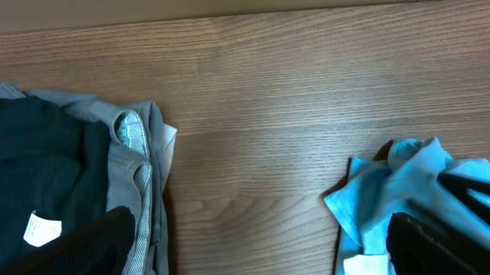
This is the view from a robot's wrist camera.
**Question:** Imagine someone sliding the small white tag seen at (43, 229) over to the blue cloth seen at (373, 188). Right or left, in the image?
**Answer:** Right.

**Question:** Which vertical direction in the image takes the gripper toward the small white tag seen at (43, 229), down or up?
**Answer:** Down.

